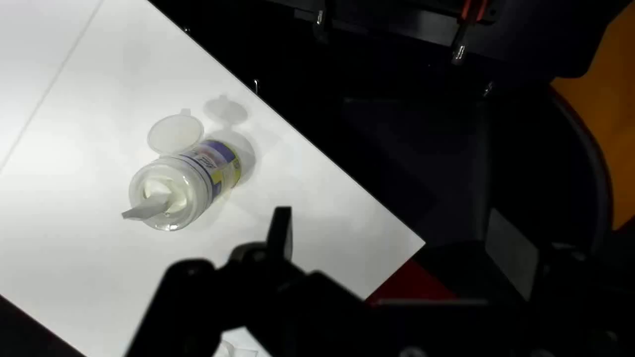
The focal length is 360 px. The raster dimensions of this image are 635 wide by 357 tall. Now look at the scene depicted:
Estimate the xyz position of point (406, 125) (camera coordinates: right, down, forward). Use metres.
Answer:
(0.246, -0.157, 1.038)

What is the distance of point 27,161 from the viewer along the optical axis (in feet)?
2.523

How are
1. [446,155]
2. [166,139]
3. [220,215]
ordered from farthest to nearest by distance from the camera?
[446,155]
[220,215]
[166,139]

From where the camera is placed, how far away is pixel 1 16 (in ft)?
2.269

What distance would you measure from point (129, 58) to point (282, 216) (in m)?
0.701

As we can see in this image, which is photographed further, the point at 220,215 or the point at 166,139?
the point at 220,215

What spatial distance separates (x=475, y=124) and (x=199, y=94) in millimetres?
742

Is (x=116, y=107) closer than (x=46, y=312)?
Yes

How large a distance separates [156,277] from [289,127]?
467 mm

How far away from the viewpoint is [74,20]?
687 mm

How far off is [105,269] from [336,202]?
55.2 centimetres

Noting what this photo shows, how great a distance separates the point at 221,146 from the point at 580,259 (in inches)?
25.74

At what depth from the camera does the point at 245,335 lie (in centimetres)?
86.4

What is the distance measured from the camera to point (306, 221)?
76.5 centimetres

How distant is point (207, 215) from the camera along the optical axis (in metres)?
0.779

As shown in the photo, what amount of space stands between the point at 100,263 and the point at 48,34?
0.487 metres

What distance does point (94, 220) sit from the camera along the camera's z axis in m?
0.798

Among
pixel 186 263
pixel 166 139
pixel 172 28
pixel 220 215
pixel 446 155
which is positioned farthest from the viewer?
pixel 446 155

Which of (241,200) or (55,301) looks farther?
(55,301)

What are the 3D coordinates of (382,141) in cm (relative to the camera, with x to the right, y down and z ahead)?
(18.3, -11.3, 105.3)

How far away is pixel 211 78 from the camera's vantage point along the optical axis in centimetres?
69.9

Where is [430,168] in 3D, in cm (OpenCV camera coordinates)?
(32.5, -3.3, 106.5)

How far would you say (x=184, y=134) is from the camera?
560 millimetres
